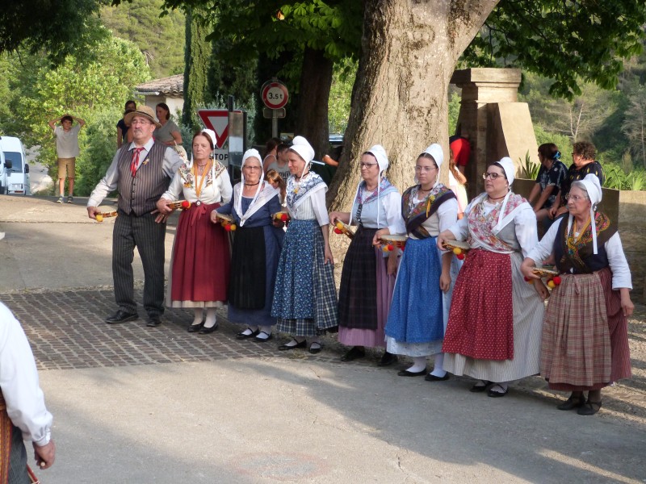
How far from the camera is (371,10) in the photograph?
11297 mm

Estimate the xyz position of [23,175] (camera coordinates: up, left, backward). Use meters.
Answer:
(2.66, 12.00, -39.78)

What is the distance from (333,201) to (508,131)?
3.10 m

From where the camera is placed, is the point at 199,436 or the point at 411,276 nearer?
the point at 199,436

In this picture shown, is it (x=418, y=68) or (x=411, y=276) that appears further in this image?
(x=418, y=68)

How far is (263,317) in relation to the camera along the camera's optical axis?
8.88 m

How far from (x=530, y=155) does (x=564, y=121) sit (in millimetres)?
42302

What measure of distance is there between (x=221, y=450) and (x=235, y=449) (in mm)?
82

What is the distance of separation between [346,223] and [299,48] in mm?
11312

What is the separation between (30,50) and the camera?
21562mm

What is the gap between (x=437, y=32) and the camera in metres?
11.1

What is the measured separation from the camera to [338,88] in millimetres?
56188

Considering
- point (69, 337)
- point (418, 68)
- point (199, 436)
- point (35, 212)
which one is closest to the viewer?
point (199, 436)

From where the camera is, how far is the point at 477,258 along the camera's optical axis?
716 centimetres

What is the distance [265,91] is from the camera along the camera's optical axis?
1930cm

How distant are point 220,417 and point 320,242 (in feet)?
7.61

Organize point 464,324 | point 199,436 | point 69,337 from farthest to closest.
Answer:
1. point 69,337
2. point 464,324
3. point 199,436

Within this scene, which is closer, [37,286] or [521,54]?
[37,286]

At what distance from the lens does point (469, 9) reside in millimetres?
11312

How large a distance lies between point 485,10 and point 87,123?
43299 millimetres

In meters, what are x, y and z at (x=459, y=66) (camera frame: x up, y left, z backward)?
(4.02, -3.12, -22.78)

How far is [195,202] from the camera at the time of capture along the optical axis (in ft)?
30.2

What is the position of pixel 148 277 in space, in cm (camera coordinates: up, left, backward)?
(-35, 168, -959)
